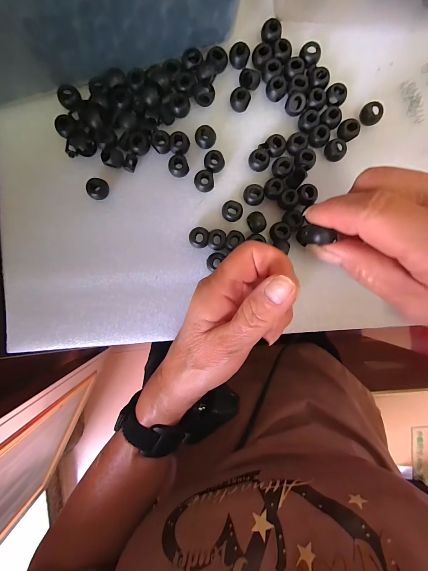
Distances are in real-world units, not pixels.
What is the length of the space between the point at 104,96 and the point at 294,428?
40.7cm

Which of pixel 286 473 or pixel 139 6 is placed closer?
pixel 139 6

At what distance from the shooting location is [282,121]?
0.833 ft

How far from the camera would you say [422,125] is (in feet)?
0.831

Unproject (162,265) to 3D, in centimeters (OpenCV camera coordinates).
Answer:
(-5.0, -1.9, 25.1)

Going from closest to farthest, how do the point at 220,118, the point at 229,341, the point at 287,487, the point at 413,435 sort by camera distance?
the point at 229,341, the point at 287,487, the point at 220,118, the point at 413,435

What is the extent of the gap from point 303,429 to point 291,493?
0.109 metres

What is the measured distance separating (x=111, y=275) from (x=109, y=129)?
0.135 meters

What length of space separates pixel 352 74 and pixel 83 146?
270 mm

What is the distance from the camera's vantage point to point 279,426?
12.42 inches

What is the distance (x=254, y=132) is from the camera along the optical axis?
0.254m

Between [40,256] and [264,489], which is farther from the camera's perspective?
[40,256]

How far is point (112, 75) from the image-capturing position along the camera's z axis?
242mm

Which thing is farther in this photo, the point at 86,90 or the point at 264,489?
the point at 86,90

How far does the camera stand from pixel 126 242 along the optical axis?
255 millimetres

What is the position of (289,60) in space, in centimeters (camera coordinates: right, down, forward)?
(6.9, -20.6, 23.9)

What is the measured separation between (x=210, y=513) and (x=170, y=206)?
269 mm

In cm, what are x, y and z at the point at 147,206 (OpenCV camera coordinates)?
(-6.4, -7.6, 25.2)

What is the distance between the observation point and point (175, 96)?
0.799ft

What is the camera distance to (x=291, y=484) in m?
0.222

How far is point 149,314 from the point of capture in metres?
0.249

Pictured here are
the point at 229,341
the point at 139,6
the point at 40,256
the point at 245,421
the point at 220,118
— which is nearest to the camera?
the point at 229,341

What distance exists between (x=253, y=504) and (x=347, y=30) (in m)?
0.438
